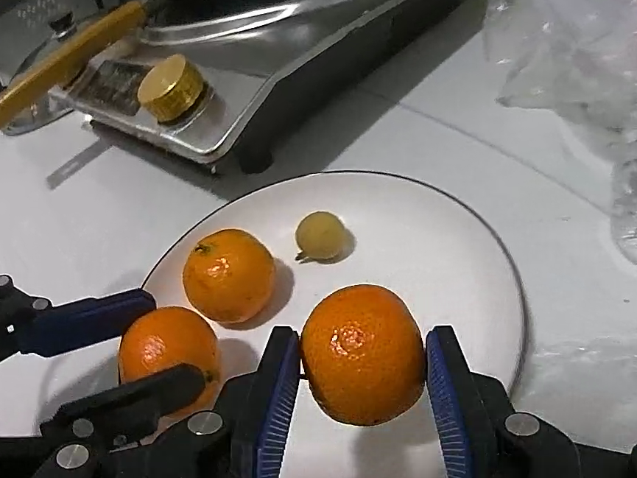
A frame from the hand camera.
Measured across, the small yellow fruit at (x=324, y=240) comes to 27 millimeters.
